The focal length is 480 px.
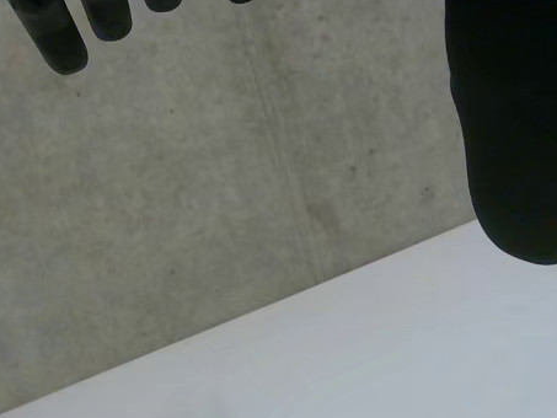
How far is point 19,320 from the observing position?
644 mm

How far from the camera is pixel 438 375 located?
47.9cm

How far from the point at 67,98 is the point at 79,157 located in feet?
0.260

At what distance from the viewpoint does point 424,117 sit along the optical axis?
2.520 feet

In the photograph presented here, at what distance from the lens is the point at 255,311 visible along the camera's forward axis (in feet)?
2.410

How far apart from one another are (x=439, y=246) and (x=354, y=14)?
0.376 metres

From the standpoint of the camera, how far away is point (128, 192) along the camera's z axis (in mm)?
657

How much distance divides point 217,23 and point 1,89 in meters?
0.294

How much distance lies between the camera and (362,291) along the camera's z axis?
689 millimetres

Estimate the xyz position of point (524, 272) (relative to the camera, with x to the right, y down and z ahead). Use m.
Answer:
(0.304, 0.078, 0.616)

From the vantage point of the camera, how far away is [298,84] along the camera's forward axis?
0.699 meters

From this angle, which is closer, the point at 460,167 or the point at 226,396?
the point at 226,396

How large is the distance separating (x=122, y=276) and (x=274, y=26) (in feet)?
1.361

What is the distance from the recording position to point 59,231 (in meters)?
0.640

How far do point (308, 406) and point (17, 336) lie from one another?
0.415 m

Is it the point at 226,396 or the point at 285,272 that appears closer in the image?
the point at 226,396

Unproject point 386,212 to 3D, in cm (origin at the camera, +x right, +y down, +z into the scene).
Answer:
(17.1, 0.4, 77.8)

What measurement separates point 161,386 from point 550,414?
41.7 cm

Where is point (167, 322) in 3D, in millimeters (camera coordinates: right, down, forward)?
(-161, 165, 705)

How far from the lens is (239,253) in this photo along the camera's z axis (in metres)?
0.719
